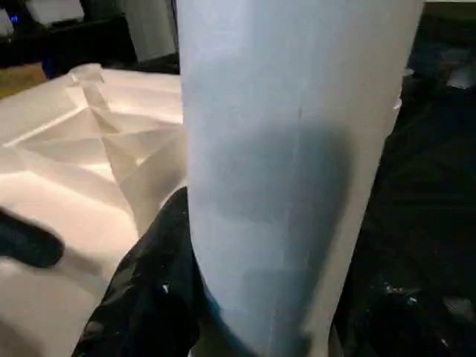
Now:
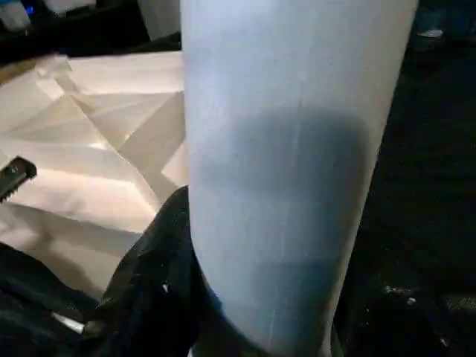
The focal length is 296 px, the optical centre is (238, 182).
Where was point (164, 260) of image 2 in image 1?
on the gripper
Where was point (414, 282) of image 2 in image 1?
on the gripper
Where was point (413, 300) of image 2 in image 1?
on the gripper
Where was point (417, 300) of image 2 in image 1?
on the gripper
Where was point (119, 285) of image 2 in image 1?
on the gripper
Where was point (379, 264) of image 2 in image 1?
on the gripper
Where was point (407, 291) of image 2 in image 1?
on the gripper
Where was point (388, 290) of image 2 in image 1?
on the gripper
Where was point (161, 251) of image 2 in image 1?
on the gripper
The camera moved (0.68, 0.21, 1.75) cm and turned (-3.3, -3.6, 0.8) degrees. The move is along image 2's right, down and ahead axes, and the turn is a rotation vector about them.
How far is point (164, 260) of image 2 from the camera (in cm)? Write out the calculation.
In image 1: it moves with the camera, so can't triangulate
Estimated depth ≈ 6.7 cm
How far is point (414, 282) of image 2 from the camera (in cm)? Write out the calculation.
In image 1: it moves with the camera, so can't triangulate
Estimated depth ≈ 6.2 cm
